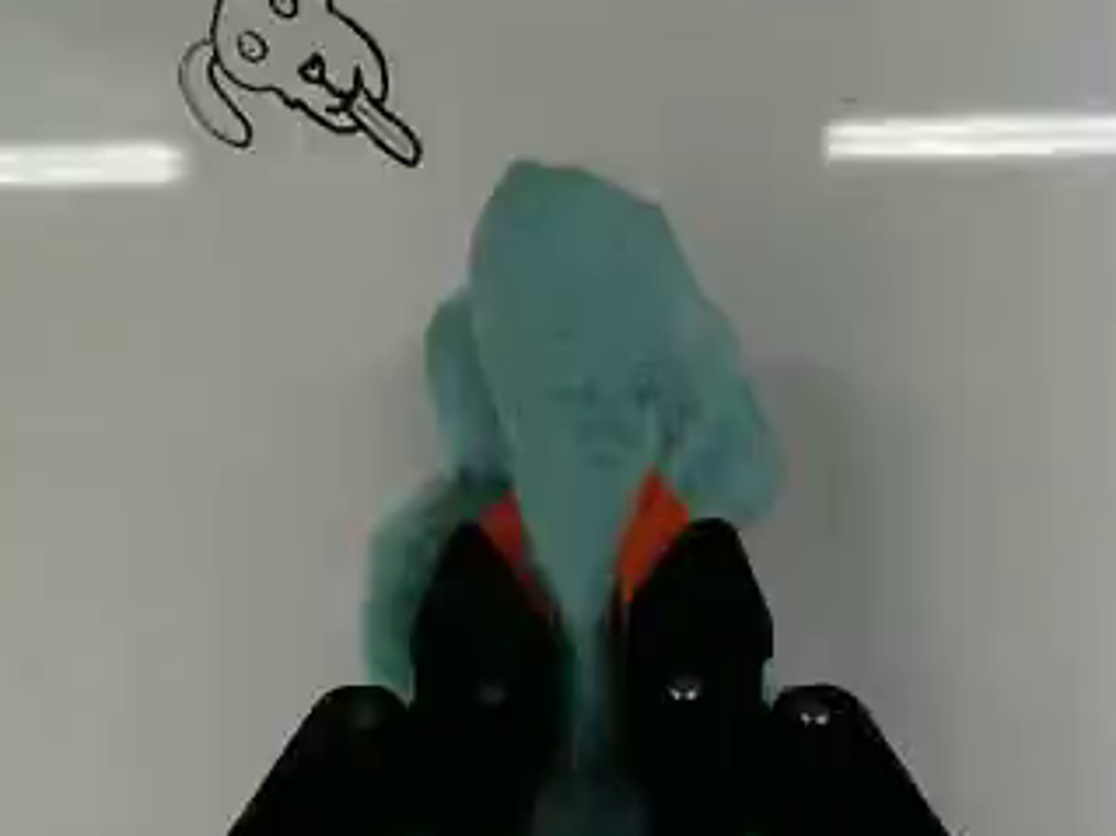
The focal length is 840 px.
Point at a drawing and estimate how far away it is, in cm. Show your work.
Position in the image: (281, 40)
Edge pixels: (188, 98), (366, 35)
Size in the image = sqrt((366 - 188)^2 + (98 - 35)^2) = 189 px
True size ≈ 7.1 cm
Distance = focal length * true size / size in the image = 840 * 7.1 / 189 = 31.6 cm
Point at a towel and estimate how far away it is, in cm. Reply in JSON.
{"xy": [561, 295], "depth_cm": 15.2}
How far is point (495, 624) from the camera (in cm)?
12.2
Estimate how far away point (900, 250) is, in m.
0.301
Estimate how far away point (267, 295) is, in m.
0.301
